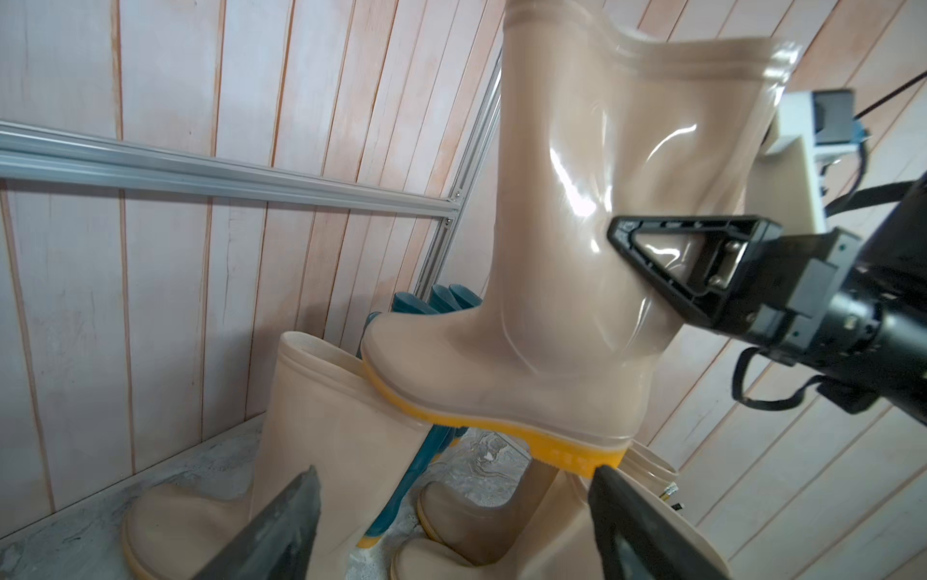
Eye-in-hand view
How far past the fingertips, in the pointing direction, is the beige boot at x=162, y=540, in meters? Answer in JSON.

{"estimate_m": 0.124}

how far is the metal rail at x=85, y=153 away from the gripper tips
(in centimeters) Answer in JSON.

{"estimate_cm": 34.8}

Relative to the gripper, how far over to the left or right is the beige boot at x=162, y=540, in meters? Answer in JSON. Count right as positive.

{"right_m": -0.295}

